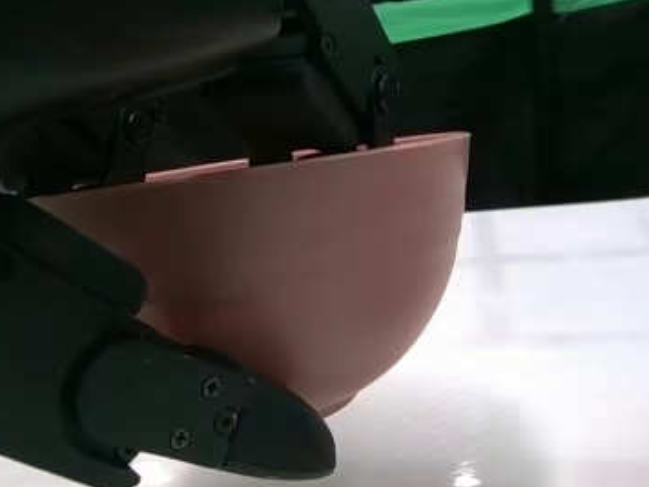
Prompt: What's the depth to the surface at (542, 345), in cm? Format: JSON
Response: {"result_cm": 30.8}

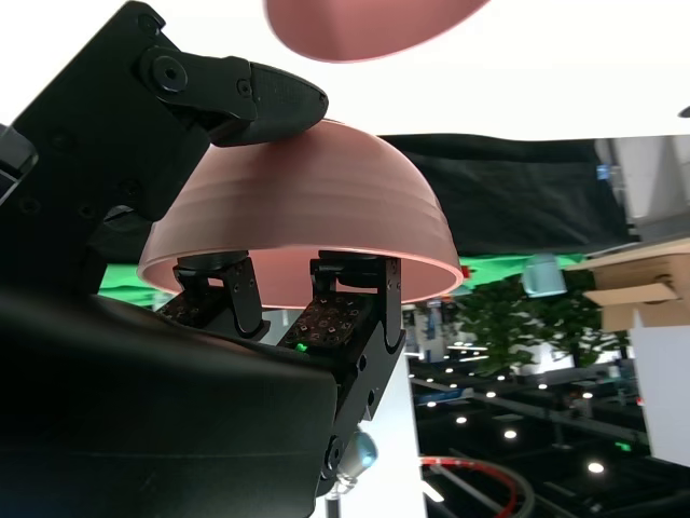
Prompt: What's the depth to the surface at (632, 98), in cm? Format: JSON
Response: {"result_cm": 47.4}

